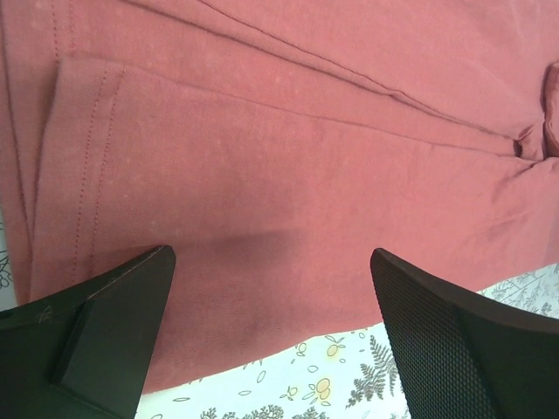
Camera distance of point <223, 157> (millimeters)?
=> It's 161 millimeters away.
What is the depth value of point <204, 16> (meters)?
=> That's 0.14 meters.
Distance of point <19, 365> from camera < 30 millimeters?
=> no
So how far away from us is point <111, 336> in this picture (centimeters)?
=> 9 centimeters, roughly.
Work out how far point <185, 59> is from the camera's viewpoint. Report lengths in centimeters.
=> Approximately 15 centimeters.
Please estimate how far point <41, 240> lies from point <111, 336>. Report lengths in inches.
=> Around 2 inches.
